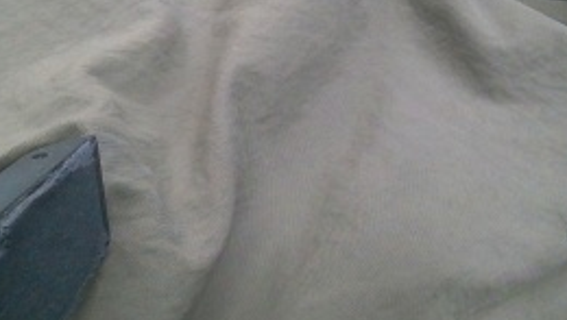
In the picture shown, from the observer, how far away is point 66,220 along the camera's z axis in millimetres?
82

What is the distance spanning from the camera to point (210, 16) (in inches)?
6.54

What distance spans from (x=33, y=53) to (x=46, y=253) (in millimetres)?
97

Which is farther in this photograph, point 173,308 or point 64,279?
point 173,308

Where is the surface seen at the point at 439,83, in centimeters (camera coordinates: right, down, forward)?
(5.7, -2.8, 17.1)

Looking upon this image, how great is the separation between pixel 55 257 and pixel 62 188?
0.037 ft

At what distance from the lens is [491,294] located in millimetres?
136

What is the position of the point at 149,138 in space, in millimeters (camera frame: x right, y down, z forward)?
(-39, -6, 138)

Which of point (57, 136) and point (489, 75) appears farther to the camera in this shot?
point (489, 75)

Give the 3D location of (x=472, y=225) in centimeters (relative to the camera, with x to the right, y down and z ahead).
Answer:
(5.8, 2.0, 14.6)

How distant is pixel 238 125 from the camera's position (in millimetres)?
145

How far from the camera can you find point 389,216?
0.478 ft

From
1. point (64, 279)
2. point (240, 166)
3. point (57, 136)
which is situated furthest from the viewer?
point (240, 166)

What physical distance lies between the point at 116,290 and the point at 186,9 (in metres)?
0.099

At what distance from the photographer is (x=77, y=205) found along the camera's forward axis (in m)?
0.085

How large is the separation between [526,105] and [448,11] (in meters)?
0.047

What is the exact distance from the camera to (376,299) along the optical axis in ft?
0.427

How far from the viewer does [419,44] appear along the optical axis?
0.585 ft

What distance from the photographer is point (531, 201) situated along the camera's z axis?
150 millimetres

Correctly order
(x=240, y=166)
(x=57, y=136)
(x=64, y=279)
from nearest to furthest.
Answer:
1. (x=64, y=279)
2. (x=57, y=136)
3. (x=240, y=166)

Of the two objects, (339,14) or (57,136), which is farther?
(339,14)

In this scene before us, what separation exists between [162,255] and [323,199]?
1.99 inches
